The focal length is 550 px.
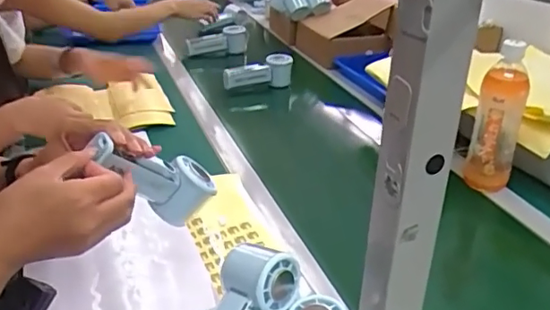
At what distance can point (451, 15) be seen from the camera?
331mm

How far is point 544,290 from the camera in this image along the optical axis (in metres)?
0.94

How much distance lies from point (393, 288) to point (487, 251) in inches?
22.90

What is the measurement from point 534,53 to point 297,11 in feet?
2.03

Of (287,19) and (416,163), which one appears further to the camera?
(287,19)

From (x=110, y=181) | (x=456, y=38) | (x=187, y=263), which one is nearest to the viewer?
(x=456, y=38)

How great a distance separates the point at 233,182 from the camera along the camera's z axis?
33.20 inches

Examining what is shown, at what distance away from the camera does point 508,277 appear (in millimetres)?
974

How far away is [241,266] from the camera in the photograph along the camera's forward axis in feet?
1.73

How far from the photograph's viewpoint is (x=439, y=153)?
380mm

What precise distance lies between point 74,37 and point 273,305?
1.24 meters

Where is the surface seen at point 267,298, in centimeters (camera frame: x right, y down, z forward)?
(-0.7, 13.2, 50.2)

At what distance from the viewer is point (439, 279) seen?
1063 mm

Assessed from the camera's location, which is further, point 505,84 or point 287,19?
point 287,19

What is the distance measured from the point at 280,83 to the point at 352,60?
224 mm

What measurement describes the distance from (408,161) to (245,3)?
1835 mm

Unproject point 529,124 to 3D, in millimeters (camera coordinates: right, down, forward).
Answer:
(370, -45, 795)

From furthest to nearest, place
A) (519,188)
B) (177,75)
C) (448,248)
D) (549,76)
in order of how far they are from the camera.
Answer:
(177,75), (549,76), (448,248), (519,188)

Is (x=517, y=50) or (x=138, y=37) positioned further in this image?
(x=138, y=37)

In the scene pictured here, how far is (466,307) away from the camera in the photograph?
1.06m

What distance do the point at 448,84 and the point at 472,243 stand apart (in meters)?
0.67

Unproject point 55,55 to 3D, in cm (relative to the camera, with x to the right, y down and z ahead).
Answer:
(-45.2, -20.5, 112.7)

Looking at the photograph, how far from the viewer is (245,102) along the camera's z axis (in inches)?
49.71
